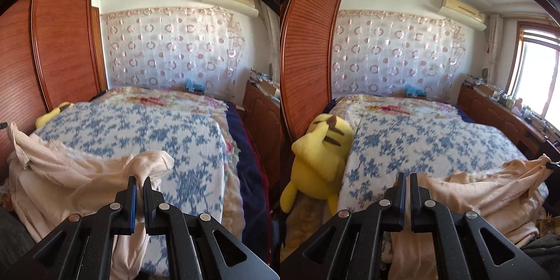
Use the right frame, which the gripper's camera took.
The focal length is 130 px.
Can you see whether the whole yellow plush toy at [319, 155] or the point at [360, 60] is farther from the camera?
The point at [360, 60]
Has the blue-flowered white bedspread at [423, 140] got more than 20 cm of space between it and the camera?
Yes
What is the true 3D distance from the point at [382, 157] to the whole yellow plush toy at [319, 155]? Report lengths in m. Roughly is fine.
0.22 m
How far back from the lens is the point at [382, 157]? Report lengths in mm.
304 mm
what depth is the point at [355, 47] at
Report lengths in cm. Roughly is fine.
145 cm
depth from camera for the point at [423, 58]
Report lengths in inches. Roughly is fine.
73 in
